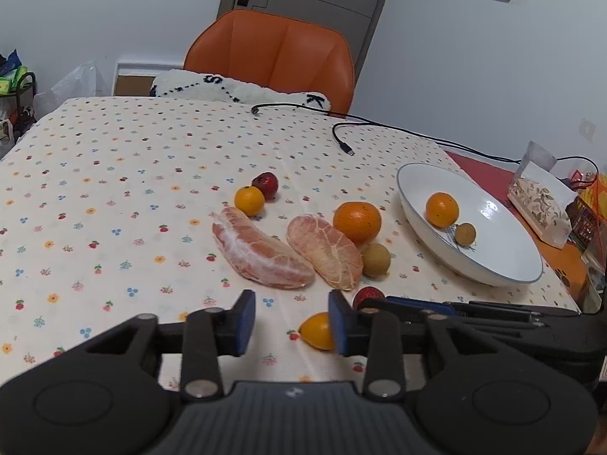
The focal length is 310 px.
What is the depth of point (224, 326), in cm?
10.6
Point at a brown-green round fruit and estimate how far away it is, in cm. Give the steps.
Location: (375, 260)
Opposite edges: (375, 242), (378, 278)
Size in the image = sqrt((378 - 375)^2 + (278 - 242)^2) = 36 px
Physical size ≈ 2.9 cm
Distance = focal length * physical size / size in the image = 310 * 2.9 / 36 = 25.0 cm
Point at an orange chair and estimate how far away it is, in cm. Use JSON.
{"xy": [272, 56], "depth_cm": 81.3}
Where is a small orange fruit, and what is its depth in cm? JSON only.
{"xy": [316, 331], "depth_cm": 17.7}
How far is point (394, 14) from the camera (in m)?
1.360
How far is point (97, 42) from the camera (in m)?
1.170
